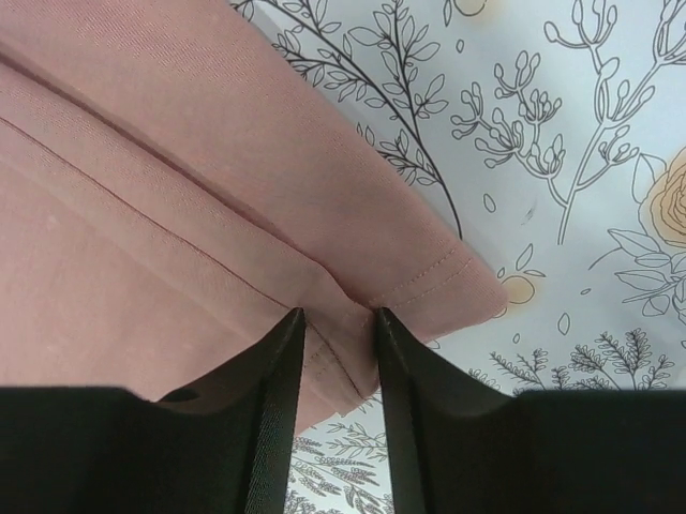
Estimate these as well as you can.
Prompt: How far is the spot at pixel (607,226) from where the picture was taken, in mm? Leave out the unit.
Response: 136

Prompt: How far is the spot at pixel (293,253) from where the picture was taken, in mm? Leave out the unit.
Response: 143

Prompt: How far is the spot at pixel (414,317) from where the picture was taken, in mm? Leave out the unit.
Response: 151

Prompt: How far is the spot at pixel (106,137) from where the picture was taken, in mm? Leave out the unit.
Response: 130

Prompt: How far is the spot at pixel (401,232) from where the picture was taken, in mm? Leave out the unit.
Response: 138

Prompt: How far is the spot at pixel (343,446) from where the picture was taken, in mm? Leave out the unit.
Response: 196

